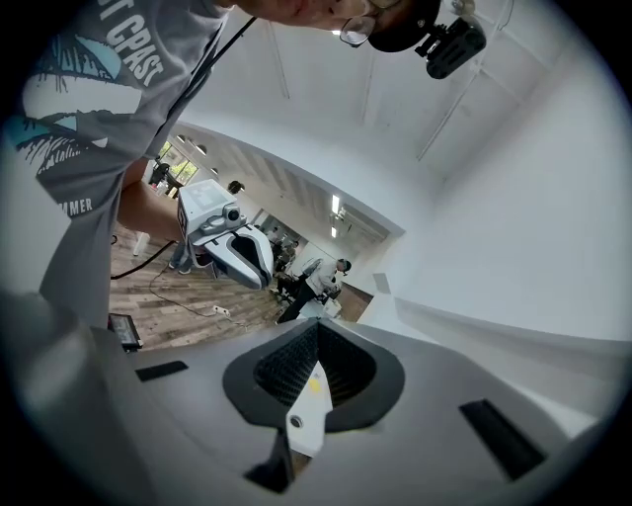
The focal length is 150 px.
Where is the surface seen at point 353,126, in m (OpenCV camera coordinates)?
(0.483, -1.674, 1.655)

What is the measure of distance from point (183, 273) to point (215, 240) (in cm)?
251.3

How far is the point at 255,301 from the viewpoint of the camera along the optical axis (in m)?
2.800

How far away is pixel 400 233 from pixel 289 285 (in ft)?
9.704

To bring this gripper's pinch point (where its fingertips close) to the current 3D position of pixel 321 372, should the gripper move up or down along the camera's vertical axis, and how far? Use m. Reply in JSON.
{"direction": "down", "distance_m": 0.696}

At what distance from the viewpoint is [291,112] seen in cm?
182.8

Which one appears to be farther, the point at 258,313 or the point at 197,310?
the point at 258,313

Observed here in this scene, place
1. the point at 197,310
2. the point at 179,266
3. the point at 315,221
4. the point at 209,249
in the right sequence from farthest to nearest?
the point at 315,221 > the point at 179,266 > the point at 197,310 > the point at 209,249

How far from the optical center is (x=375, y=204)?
4.872 feet

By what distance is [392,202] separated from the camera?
4.837 feet

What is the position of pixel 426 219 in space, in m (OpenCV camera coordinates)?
(1.179, -0.325, 1.400)

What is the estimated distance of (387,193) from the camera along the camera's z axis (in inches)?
58.94

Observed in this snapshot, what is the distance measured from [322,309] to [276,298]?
1.800 m

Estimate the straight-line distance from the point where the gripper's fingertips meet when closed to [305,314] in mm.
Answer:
1844

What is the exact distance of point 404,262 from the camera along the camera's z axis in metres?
1.269

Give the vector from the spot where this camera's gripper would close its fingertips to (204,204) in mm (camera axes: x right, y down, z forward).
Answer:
(-167, -124, 89)

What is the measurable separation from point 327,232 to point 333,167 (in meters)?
3.168

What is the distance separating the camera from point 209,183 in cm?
21.7

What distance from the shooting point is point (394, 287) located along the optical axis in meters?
1.235

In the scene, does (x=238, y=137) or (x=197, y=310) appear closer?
(x=197, y=310)

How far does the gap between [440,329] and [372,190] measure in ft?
4.619

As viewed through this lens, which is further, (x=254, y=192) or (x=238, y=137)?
(x=254, y=192)

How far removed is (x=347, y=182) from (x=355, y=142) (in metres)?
0.629

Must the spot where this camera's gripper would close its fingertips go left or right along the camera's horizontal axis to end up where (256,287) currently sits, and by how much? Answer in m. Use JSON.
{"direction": "left", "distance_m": 0.074}

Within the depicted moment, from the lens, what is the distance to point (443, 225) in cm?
103.4

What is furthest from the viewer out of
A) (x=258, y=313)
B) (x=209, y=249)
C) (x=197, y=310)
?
(x=258, y=313)

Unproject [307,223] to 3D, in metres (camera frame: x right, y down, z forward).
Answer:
(-0.313, -0.841, 4.779)
